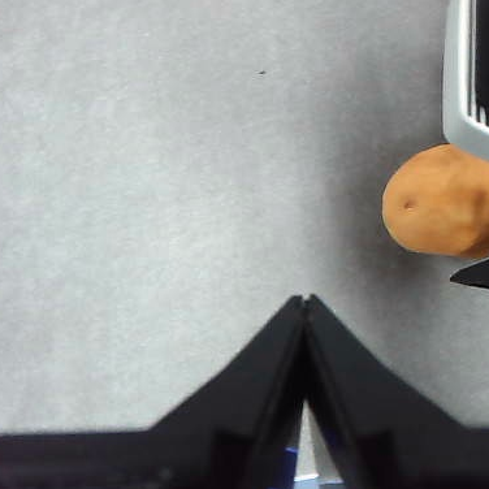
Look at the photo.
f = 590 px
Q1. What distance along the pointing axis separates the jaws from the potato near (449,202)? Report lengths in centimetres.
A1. Ignoring sideways offset, the potato near (449,202) is ahead of the fingertips along the approach axis by 16.3 centimetres.

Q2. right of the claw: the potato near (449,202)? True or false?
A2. true

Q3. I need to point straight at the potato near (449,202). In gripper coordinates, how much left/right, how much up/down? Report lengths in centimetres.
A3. The in-plane displacement from the gripper axis to the potato near (449,202) amounts to 7.0 centimetres right and 3.2 centimetres down.

